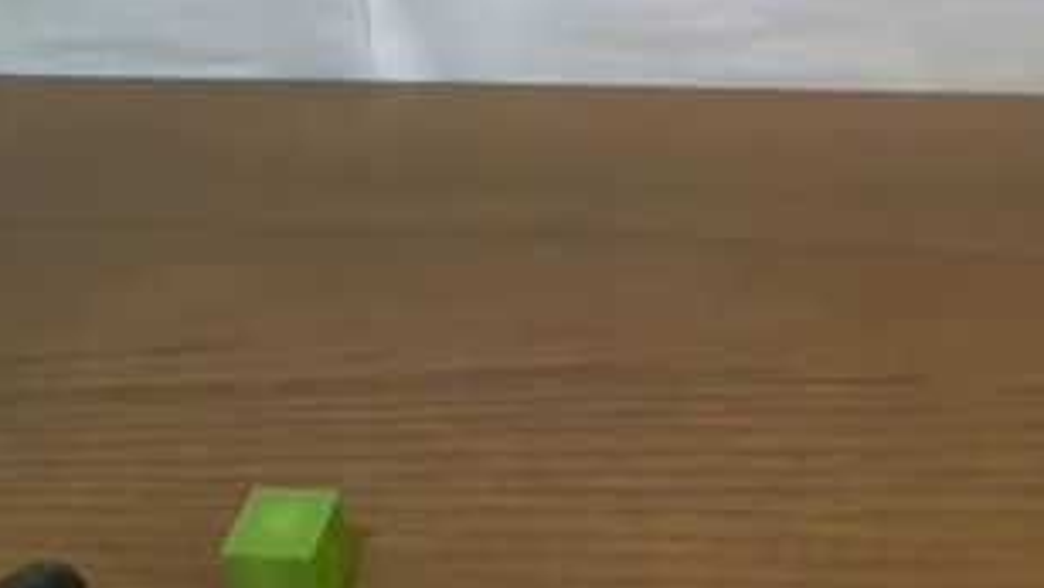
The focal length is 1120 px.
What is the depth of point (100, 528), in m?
0.350
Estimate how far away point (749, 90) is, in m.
0.622
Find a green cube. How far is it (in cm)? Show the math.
Position in the image: (290, 555)
Opposite edges: (222, 554), (355, 554)
Size in the image = 355 - 222 = 133 px
Actual size ≈ 3.7 cm
Depth = focal length · actual size / size in the image = 1120 · 3.7 / 133 = 31.2 cm
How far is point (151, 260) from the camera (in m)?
0.486
